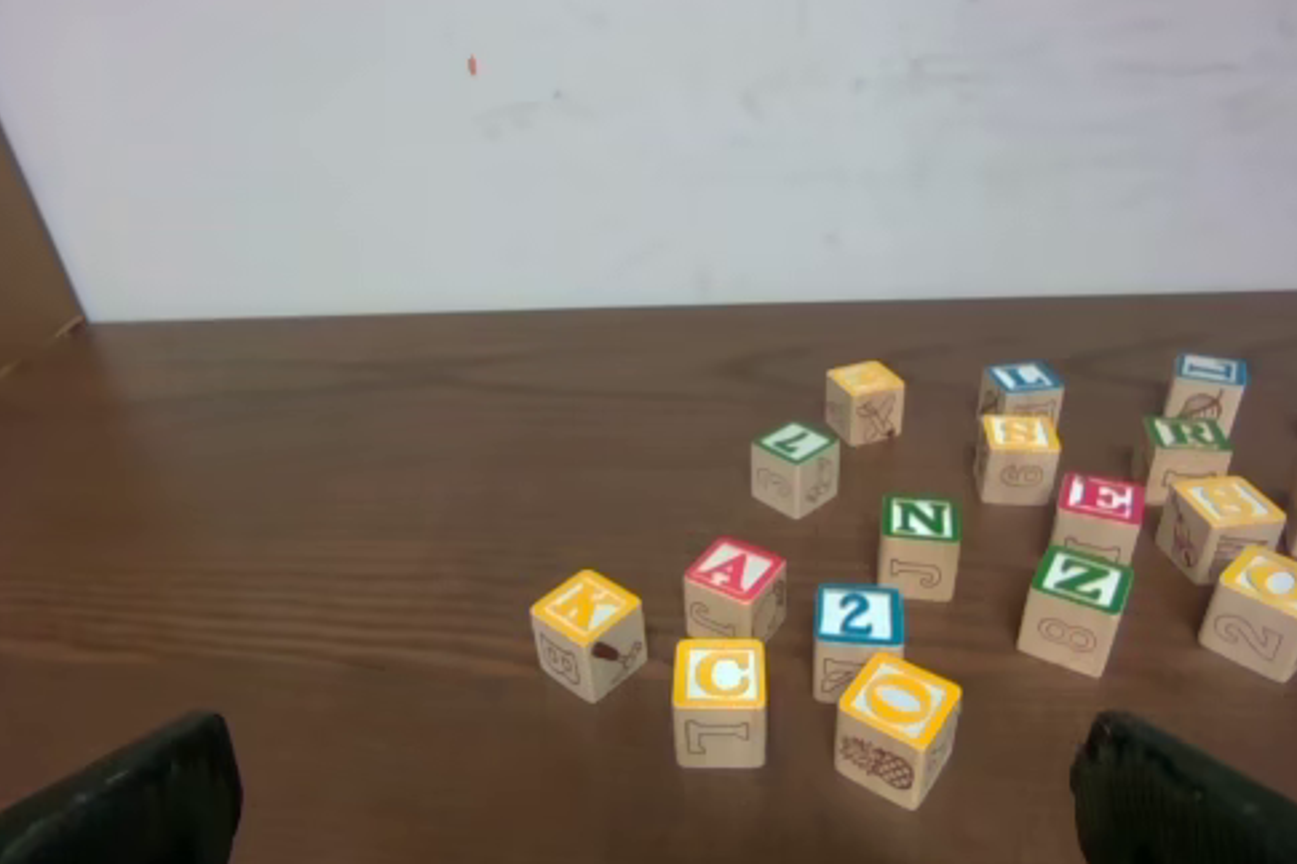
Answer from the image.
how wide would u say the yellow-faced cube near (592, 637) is 0.045 m.
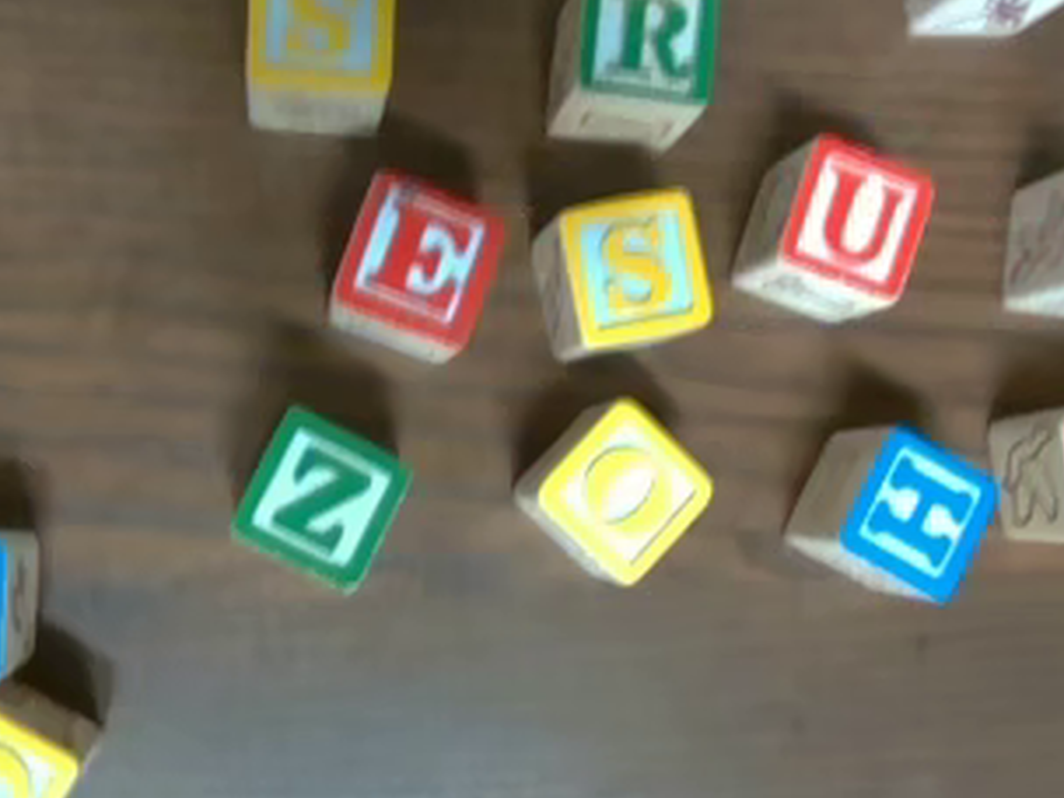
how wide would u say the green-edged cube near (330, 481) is 0.029 m.
